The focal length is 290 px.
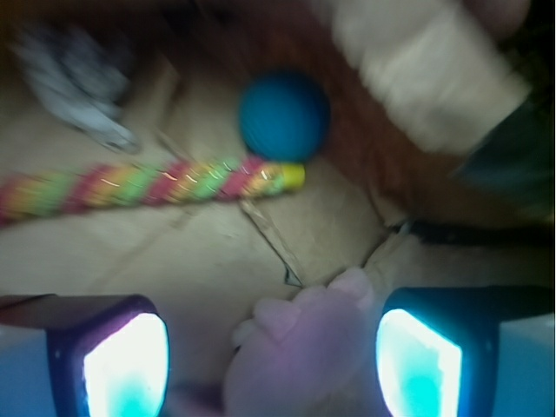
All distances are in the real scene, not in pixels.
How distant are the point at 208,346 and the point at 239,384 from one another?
0.080ft

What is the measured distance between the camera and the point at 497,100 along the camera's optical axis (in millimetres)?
59

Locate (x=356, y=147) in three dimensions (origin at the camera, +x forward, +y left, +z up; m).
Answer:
(0.150, -0.049, 0.035)

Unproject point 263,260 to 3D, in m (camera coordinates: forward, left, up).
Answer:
(0.137, 0.000, -0.023)

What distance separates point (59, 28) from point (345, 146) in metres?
0.134

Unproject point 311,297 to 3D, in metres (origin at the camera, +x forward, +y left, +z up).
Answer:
(0.118, -0.019, -0.035)

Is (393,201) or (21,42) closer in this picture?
(21,42)

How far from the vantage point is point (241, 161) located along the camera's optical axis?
0.125 m

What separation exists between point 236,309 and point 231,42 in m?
0.128

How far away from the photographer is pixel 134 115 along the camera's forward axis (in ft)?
0.415

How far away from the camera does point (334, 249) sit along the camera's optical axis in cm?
14.7

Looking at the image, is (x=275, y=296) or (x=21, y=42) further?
(x=275, y=296)

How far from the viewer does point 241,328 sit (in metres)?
0.124

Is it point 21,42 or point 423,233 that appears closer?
point 21,42

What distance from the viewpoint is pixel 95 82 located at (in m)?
0.109

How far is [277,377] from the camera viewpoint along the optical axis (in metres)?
0.106

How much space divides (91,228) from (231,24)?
11.2cm

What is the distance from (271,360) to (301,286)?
0.135ft

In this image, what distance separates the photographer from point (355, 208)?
15.3 cm

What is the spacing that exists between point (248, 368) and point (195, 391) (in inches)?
1.22

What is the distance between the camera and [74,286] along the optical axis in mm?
114
